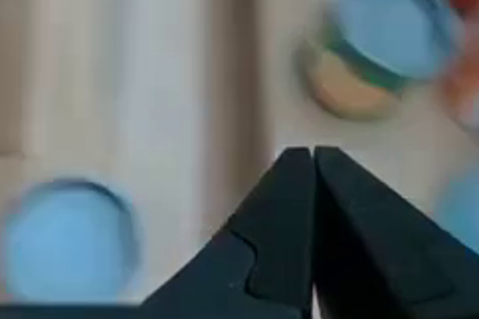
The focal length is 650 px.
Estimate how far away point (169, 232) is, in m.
0.34
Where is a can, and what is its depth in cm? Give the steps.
Position in the image: (383, 42)
Edges: (332, 3), (412, 82)
Apparent span = sqrt((412 - 332)**2 + (82 - 3)**2) = 112 px
Actual span ~ 5.4 cm
Depth = focal length * actual span / apparent span = 650 * 5.4 / 112 = 31.3 cm
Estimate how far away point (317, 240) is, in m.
0.09
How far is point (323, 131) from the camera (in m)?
0.34
